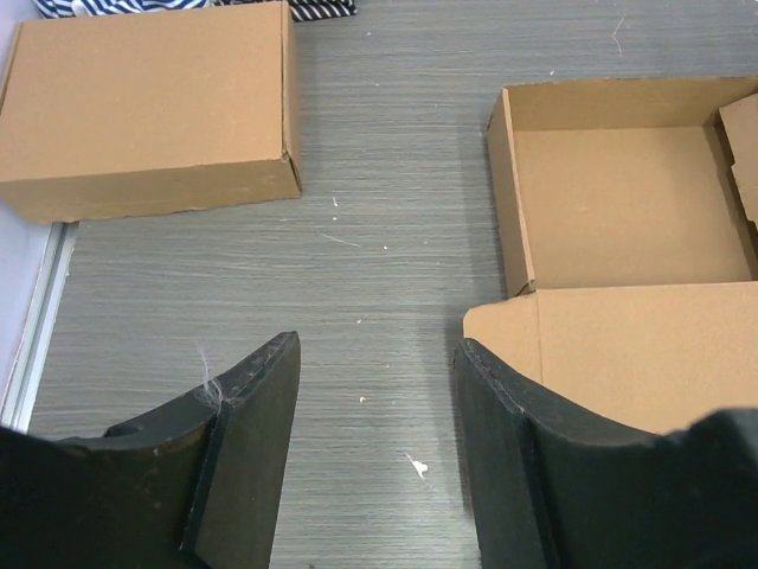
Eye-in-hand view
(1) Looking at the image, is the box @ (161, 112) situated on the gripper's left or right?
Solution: left
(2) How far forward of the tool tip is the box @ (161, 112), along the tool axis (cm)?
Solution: about 29.1 centimetres
